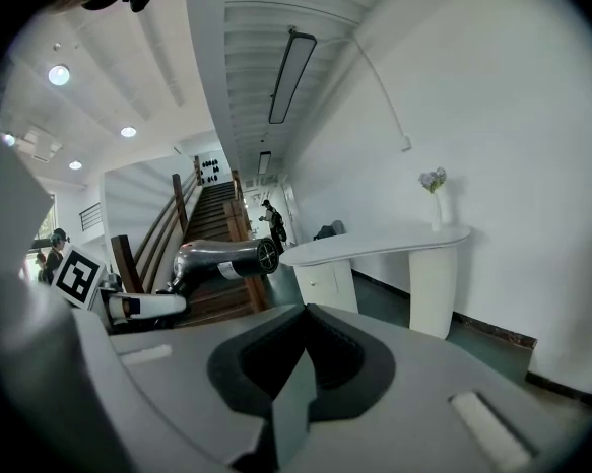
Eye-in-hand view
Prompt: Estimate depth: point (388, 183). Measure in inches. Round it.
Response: 45 in

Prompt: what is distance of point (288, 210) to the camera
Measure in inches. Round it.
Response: 188 in

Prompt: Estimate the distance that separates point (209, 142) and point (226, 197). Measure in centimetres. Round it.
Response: 313 cm

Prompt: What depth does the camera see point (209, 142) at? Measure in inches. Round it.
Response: 206 in

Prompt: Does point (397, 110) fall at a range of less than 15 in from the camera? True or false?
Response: false

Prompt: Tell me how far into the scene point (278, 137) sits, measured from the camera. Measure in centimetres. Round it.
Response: 274 cm

